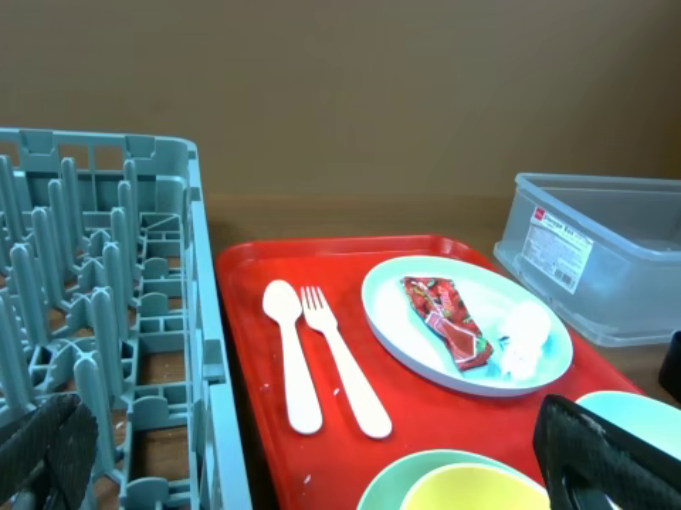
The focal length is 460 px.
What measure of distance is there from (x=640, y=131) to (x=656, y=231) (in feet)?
0.764

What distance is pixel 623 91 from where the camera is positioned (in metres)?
0.728

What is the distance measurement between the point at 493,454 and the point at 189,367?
210mm

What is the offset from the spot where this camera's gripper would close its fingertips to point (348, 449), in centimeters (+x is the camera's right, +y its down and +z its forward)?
(1.1, 9.0, 19.6)

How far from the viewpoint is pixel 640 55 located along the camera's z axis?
0.703 metres

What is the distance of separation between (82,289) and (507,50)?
594mm

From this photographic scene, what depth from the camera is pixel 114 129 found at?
0.522 m

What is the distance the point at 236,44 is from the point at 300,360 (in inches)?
14.76

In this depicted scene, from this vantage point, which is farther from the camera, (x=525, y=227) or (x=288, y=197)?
(x=288, y=197)

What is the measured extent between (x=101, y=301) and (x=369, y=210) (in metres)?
0.430

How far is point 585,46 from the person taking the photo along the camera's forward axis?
2.180 feet

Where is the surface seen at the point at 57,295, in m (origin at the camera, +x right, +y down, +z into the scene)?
(-0.221, 0.032, 0.345)

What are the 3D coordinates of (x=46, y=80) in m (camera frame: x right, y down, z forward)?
(-0.316, -0.188, 0.474)

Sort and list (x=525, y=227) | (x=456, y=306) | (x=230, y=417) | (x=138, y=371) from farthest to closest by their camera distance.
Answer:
(x=525, y=227) > (x=456, y=306) > (x=138, y=371) > (x=230, y=417)

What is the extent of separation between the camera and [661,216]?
629 mm

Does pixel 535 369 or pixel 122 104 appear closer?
pixel 535 369

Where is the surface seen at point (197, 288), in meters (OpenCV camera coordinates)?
(-0.077, 0.018, 0.244)

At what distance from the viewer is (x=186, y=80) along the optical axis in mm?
520

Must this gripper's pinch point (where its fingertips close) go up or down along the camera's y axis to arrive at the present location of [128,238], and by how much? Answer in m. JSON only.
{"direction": "up", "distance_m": 0.048}

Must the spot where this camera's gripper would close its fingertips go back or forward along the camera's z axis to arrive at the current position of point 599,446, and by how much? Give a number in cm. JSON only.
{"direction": "back", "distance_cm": 1.9}

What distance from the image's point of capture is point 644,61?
2.333 ft

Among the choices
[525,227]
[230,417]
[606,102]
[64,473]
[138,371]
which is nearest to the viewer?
[64,473]

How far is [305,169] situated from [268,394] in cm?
37.6

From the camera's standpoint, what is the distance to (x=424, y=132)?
2.152 feet

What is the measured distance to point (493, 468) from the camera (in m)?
0.194

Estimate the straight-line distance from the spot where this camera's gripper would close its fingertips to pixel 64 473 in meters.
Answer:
0.047

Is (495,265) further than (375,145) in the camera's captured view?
No
